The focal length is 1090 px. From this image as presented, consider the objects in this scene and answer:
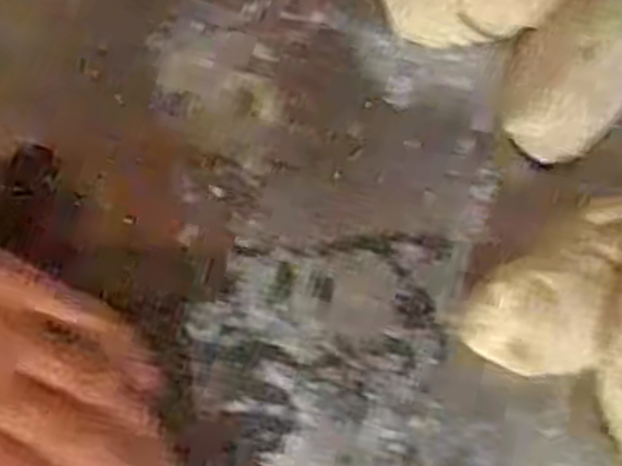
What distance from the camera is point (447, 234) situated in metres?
0.462

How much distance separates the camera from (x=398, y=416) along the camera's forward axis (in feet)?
1.444

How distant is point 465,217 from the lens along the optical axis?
1.524 ft

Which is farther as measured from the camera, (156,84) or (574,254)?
(156,84)

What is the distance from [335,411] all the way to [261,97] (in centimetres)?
14.2

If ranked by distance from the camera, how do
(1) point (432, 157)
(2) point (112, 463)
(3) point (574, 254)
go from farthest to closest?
(1) point (432, 157)
(3) point (574, 254)
(2) point (112, 463)

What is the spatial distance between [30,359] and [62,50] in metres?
0.167

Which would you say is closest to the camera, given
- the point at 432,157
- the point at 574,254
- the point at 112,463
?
the point at 112,463

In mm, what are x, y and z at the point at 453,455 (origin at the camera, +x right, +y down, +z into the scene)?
(55, 86, 437)

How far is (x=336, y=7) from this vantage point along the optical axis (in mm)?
494

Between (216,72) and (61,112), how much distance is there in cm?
7.2

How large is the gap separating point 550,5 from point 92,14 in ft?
0.685

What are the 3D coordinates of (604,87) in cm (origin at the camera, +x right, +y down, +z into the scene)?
(12.3, -6.1, 46.0)

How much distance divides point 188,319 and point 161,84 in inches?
4.41

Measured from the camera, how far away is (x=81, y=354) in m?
0.396

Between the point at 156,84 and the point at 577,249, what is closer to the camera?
the point at 577,249

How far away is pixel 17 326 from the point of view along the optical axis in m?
0.391

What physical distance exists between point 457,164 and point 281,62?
0.300ft

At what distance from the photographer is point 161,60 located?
49.2 cm

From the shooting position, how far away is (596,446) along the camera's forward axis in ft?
1.443

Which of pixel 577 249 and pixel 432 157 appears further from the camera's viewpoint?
pixel 432 157

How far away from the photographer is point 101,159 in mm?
472

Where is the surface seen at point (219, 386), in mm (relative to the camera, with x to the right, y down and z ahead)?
(-37, 61, 441)
